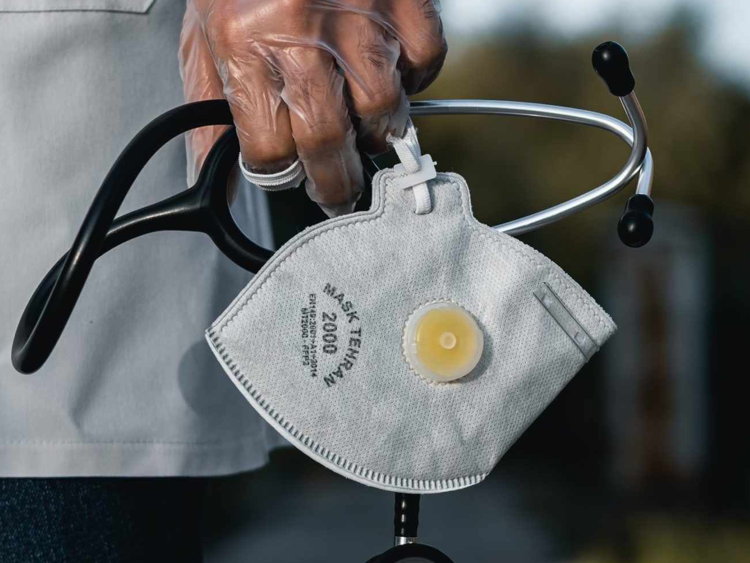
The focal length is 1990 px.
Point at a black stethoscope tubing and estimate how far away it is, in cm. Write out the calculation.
Location: (140, 223)
Opposite edges: (11, 346), (237, 138)
Size in the image = √((237 − 11)² + (346 − 138)²) = 307 px
Actual size ≈ 11.3 cm
Depth = focal length × actual size / size in the image = 1990 × 11.3 / 307 = 73.2 cm
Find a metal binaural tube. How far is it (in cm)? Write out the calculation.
Location: (564, 116)
Opposite edges: (412, 110), (653, 169)
Size in the image = √((653 − 412)² + (169 − 110)²) = 248 px
Actual size ≈ 9.7 cm
Depth = focal length × actual size / size in the image = 1990 × 9.7 / 248 = 77.8 cm
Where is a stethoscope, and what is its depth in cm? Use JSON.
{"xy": [212, 213], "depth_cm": 73.6}
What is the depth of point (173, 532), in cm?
81.6
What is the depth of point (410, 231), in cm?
74.2
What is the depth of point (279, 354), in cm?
72.7
